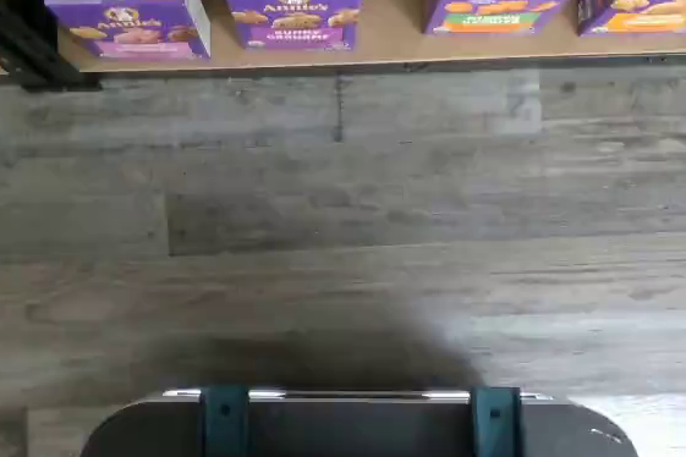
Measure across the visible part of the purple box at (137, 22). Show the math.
Actual span ≈ 17.0 cm
Opposite edges: (61, 22), (209, 22)
Span in the image = 209 - 61 = 148 px
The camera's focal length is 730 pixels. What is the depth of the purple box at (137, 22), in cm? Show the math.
Distance = focal length * actual span / span in the image = 730 * 17.0 / 148 = 83.9 cm
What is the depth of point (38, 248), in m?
0.999
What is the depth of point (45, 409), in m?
0.995
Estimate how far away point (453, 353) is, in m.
0.980
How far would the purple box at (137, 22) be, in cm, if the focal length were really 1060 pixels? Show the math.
Distance = focal length * actual span / span in the image = 1060 * 17.0 / 148 = 121.8 cm
